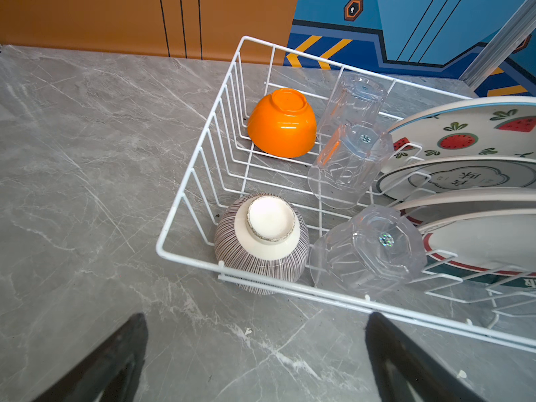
[request] To aim at the orange bowl at (280, 126), where should the TCP go, across and up or down? Answer in a sentence.
[reply] Lining the jaws up with the orange bowl at (280, 126) requires a translation of 0.037 m right and 0.027 m up.
[request] Should the hand be moved left or right to match up with the dish rack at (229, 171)? Answer in a sentence.
[reply] In this image, the dish rack sits on the gripper's left.
[request] sideways move needed to align with the small striped bowl at (260, 243)? Answer in a sentence.
[reply] To be in line with the small striped bowl at (260, 243), the fingertips should slide 0.004 m right.
[request] what's the forward distance to the small striped bowl at (260, 243) from the fingertips along the tool axis
Answer in a sentence.
[reply] The approach-axis offset between the TCP and the small striped bowl at (260, 243) is 0.114 m.
